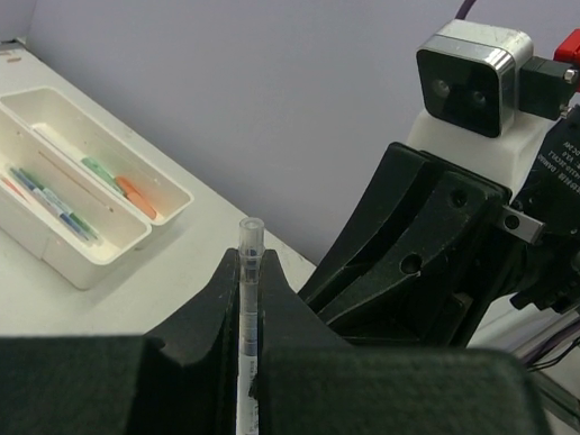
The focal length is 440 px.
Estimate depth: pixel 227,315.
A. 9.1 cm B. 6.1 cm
A
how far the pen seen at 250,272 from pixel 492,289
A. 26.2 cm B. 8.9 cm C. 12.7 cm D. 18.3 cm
C
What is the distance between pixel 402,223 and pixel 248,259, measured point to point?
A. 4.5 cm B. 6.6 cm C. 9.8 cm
C
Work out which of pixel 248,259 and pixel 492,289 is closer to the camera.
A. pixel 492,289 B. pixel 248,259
B
